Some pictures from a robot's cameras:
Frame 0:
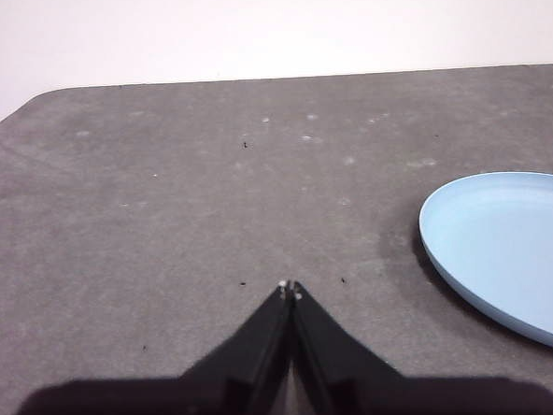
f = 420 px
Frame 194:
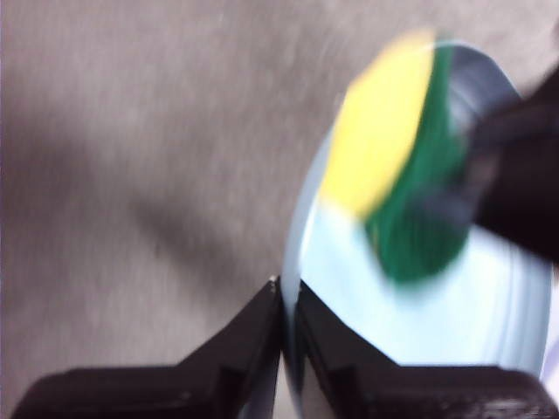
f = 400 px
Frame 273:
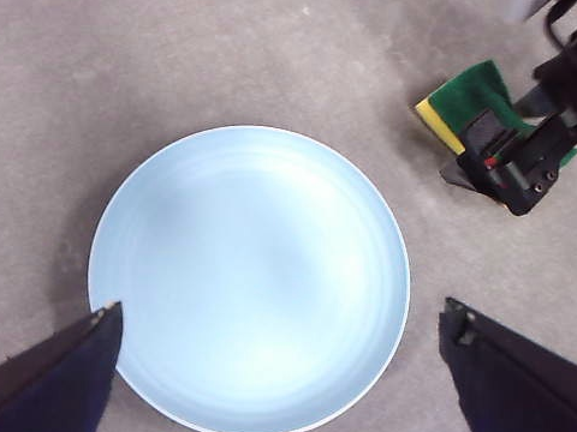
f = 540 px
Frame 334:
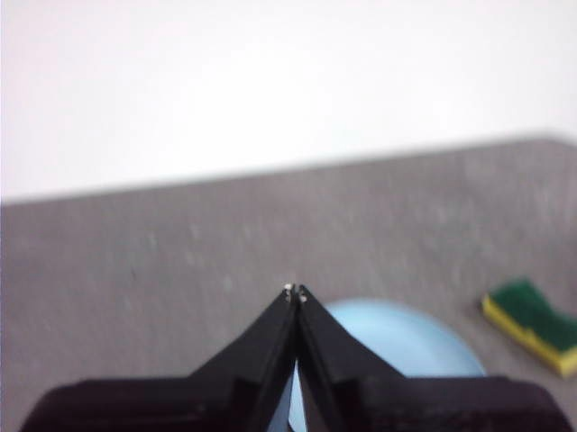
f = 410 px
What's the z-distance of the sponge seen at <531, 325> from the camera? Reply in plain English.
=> Seen from the camera, the sponge seen at <531, 325> lies at a depth of 45.1 centimeters.
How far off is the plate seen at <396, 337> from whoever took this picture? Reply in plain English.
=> The z-distance from the camera to the plate seen at <396, 337> is 45.7 centimeters.
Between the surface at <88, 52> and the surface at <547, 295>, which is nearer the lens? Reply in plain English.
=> Comparing how far the surface at <547, 295> and the surface at <88, 52> are from the camera, the nearer is the surface at <547, 295>.
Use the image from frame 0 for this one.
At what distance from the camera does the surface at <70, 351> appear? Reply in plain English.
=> The surface at <70, 351> is at a depth of 26.3 centimeters.
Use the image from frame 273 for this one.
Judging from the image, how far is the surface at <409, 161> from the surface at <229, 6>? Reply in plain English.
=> As the crow flies, the surface at <409, 161> to the surface at <229, 6> is 19.8 centimeters.
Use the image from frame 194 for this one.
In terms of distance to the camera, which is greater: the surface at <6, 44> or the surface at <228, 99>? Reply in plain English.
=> When the surface at <6, 44> and the surface at <228, 99> are compared by camera distance, the farther is the surface at <228, 99>.
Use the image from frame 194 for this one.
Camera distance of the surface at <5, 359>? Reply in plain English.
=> Along the camera's viewing axis, the surface at <5, 359> is 22.9 centimeters out.
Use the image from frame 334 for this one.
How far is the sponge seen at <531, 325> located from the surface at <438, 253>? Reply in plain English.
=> The segment joining the sponge seen at <531, 325> and the surface at <438, 253> has a length of 18.1 centimeters.
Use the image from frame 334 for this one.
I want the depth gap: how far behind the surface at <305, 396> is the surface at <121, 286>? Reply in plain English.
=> Along the optical axis, the surface at <121, 286> is offset behind the surface at <305, 396> by 42.2 centimeters.
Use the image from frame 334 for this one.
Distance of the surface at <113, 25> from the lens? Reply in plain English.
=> The camera sees the surface at <113, 25> at a depth of 63.7 centimeters.
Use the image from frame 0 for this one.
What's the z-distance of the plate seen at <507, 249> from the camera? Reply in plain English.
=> The z-distance from the camera to the plate seen at <507, 249> is 32.3 centimeters.
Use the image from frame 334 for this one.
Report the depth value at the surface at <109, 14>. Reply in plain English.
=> The surface at <109, 14> has a depth from the camera of 62.9 centimeters.
